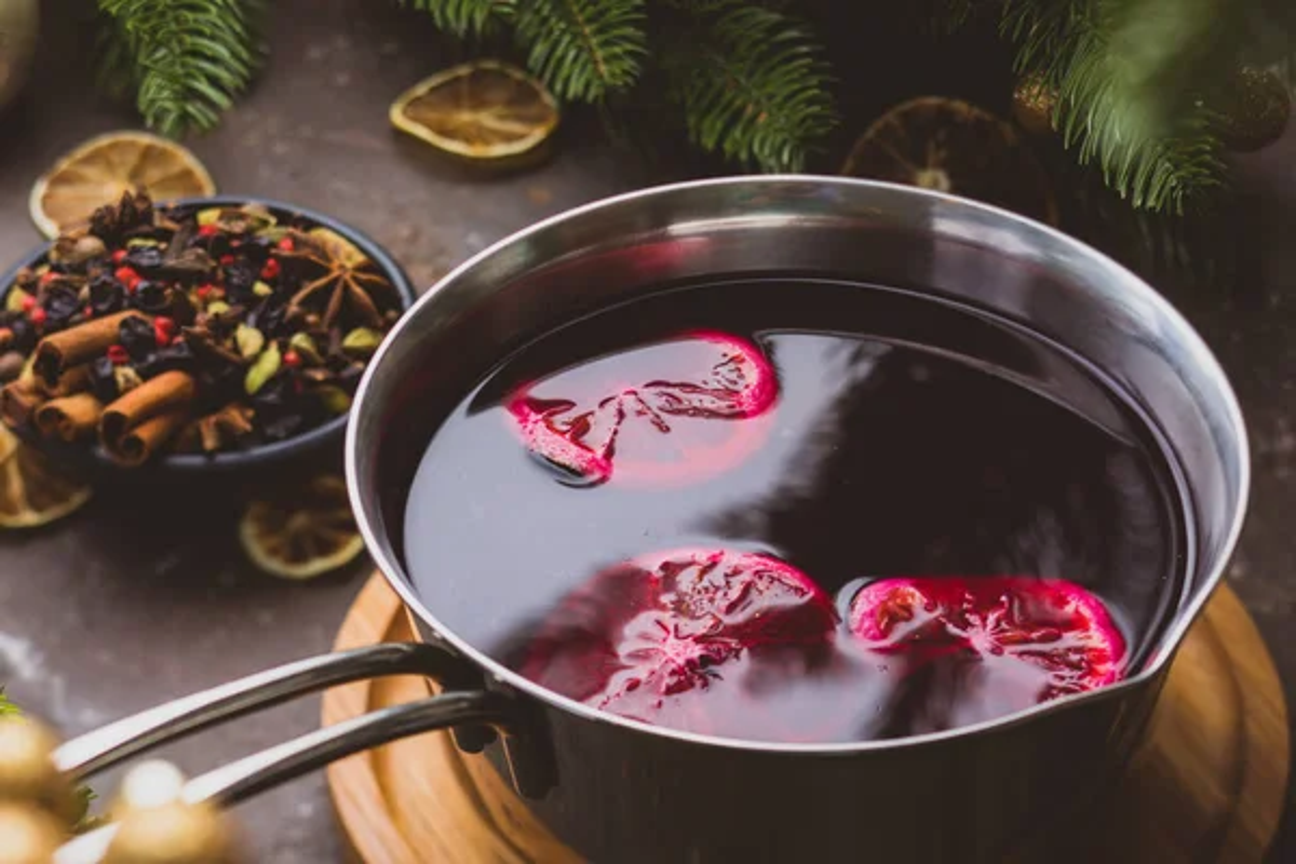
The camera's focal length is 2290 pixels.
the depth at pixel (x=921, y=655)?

About 17.4 inches from the camera.

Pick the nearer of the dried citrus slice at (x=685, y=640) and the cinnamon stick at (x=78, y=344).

It looks like the dried citrus slice is nearer.

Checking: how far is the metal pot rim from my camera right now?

The depth is 15.4 inches.

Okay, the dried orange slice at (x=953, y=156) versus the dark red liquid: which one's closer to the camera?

It looks like the dark red liquid is nearer.

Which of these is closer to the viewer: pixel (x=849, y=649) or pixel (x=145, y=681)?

Pixel (x=849, y=649) is nearer.

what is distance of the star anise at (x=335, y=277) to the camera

Around 23.3 inches.

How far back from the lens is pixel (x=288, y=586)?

I'd estimate 23.0 inches.

